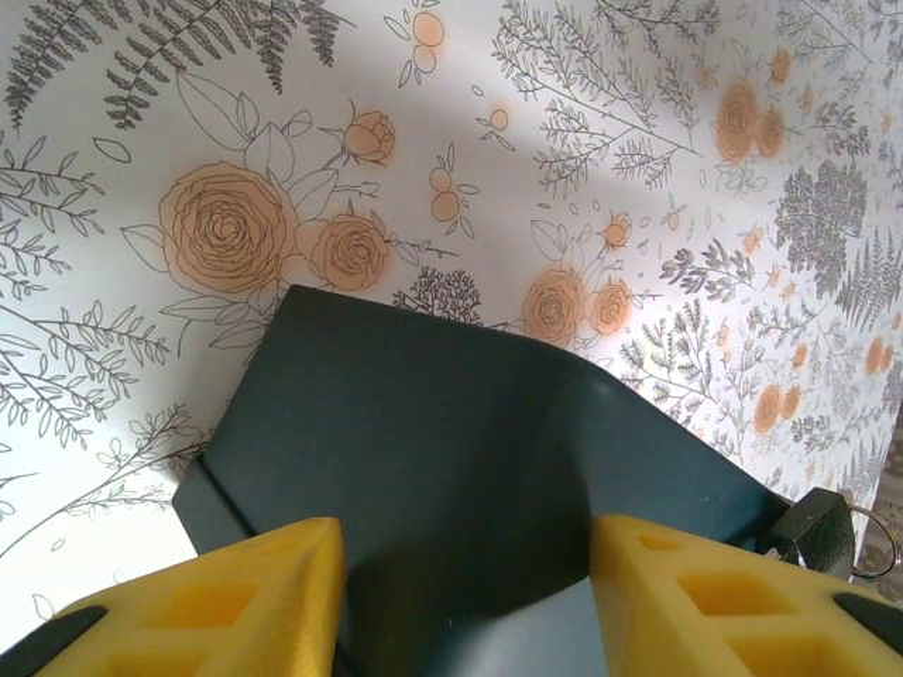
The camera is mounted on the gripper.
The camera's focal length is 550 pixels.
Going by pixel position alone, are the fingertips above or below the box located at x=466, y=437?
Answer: The fingertips appear below the box located at x=466, y=437 in the frame.
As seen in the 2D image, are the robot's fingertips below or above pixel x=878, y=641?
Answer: The robot's fingertips appear above pixel x=878, y=641 in the 2D image.
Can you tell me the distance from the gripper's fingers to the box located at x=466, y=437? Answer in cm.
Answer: 1.7 centimeters away.
